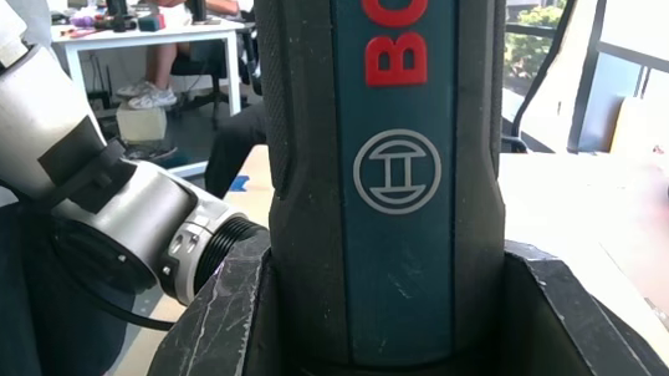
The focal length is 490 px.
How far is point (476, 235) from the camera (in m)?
0.072
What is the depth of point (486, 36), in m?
0.064
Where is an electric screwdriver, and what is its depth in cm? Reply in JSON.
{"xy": [379, 4], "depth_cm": 6.1}
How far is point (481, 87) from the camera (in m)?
0.065
